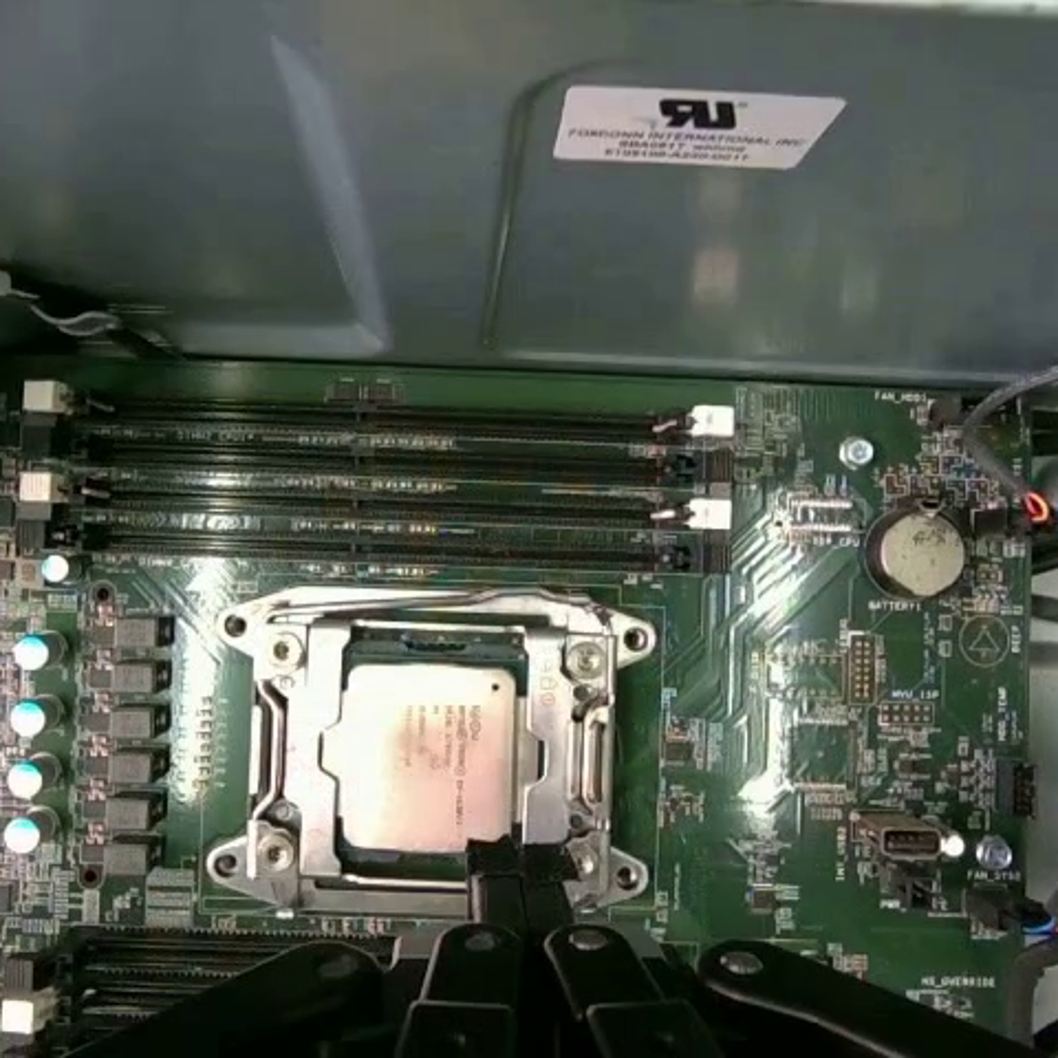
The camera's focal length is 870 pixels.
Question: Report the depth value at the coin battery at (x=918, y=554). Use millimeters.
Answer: It's about 202 mm away.

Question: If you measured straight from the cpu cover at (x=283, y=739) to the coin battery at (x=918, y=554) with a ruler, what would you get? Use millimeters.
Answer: Estimated: 153 mm.

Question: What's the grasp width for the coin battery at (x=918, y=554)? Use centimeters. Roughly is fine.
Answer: 2 cm wide.

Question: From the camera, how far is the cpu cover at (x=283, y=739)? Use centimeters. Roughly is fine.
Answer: Looks like 20 cm.

